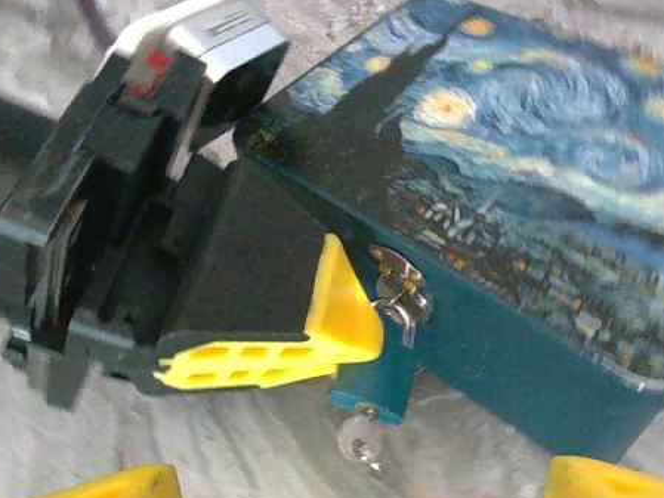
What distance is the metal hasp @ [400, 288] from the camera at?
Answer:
approximately 19.0 cm
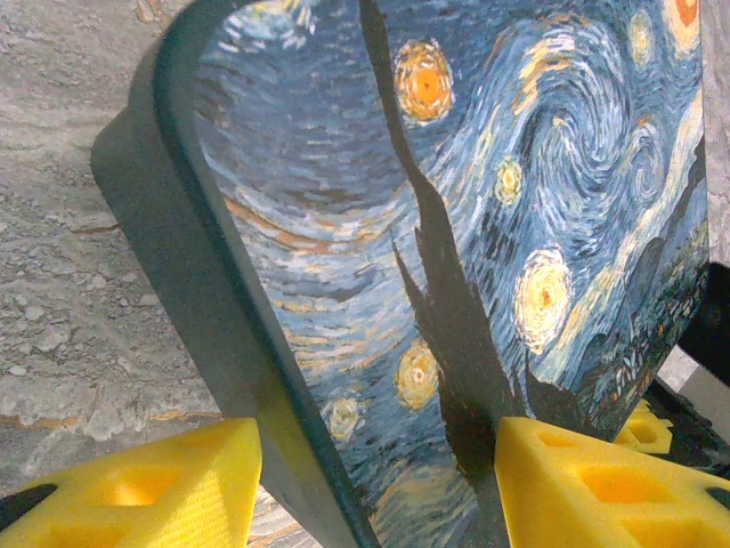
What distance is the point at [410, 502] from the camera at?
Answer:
approximately 7.7 cm
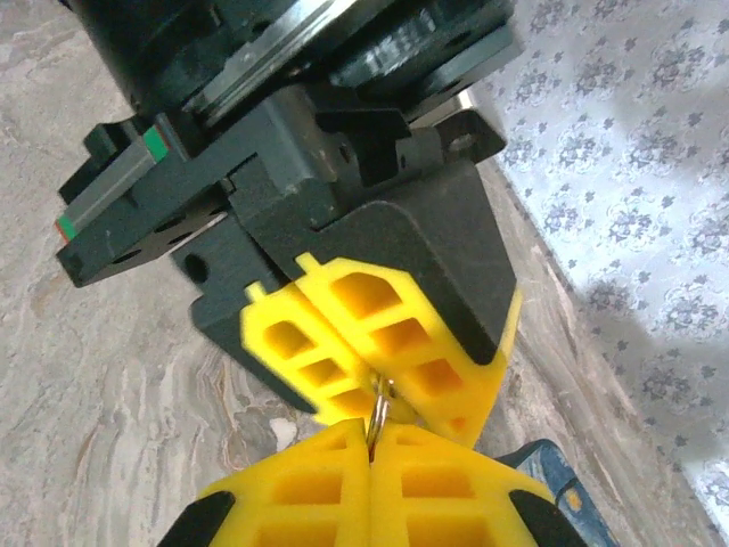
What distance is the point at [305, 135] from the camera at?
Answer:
approximately 6.4 cm
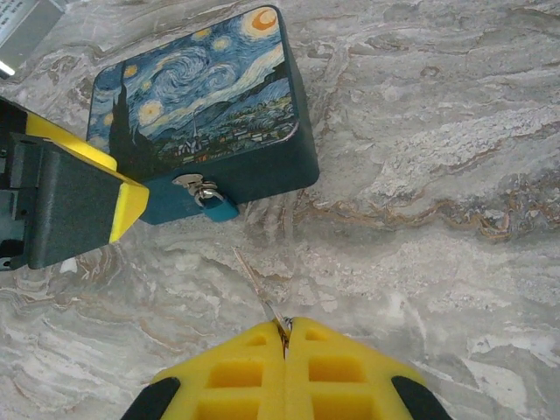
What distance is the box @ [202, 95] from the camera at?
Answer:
approximately 25.1 cm
